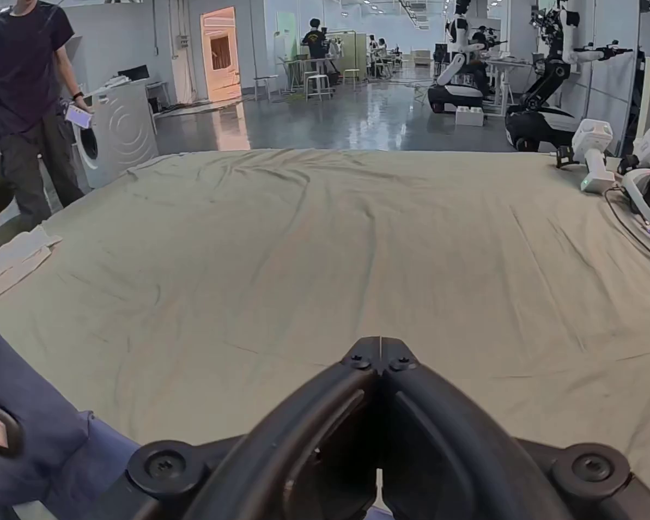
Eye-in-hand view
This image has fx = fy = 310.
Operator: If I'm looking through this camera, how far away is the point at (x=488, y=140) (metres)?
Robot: 2.41 m
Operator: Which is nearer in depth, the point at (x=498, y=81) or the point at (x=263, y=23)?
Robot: The point at (x=498, y=81)
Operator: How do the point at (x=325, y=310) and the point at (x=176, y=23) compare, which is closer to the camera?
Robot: The point at (x=325, y=310)
